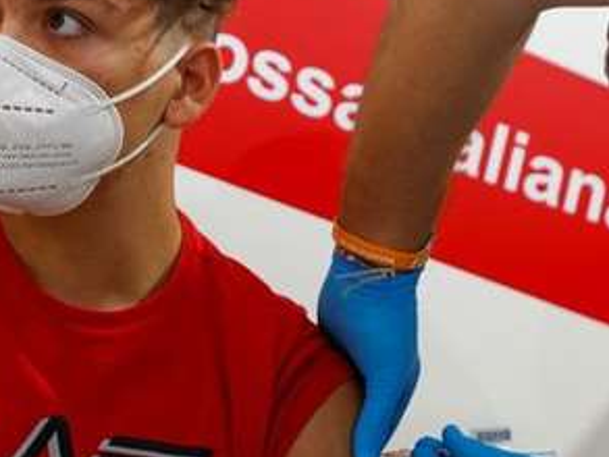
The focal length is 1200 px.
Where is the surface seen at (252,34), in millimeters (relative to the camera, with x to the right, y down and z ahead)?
(-70, -263, 1620)

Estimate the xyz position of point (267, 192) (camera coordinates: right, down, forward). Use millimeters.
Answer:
(-51, -50, 1632)

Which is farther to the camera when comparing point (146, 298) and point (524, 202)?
point (524, 202)

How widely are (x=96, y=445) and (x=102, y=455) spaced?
12 millimetres

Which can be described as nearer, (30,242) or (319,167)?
(30,242)

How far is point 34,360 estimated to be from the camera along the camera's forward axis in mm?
1164

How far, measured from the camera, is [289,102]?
165cm

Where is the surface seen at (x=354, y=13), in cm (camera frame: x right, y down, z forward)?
(7, -31, 170)

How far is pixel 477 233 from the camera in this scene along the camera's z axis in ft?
5.75

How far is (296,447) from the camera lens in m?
1.23

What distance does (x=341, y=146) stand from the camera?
1690 mm

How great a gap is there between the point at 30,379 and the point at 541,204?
2.99ft

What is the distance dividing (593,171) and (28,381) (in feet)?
3.34

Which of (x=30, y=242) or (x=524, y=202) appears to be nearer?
(x=30, y=242)

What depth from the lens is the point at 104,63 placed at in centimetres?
120

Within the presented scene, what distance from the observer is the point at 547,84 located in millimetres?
1834

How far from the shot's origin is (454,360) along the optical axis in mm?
1723

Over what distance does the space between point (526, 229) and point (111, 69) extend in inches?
31.6

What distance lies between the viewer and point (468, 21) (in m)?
1.00

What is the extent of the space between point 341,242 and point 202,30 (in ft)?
0.94

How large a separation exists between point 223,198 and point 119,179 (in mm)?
362
